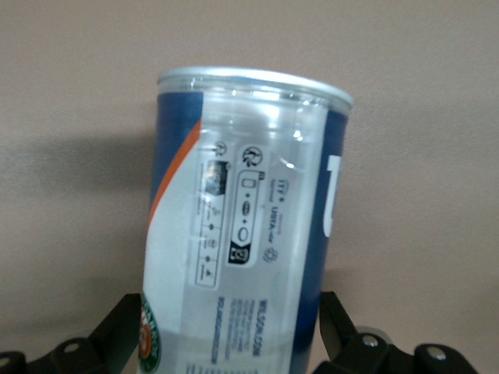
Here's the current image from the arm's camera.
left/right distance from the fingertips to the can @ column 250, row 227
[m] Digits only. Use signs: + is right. 0.010
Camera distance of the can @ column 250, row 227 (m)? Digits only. 0.098
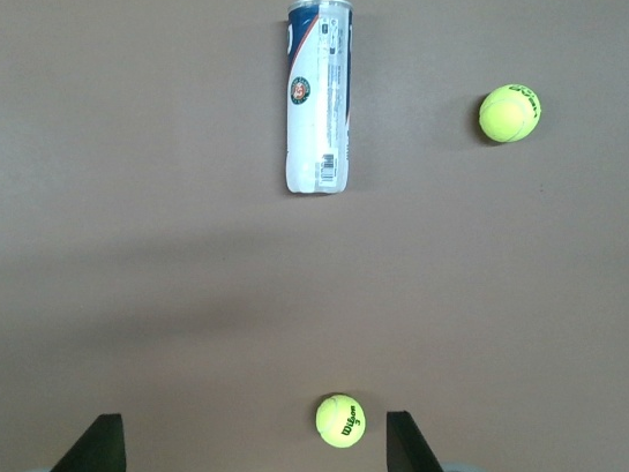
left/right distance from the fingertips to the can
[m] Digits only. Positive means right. 0.052
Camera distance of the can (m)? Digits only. 0.498
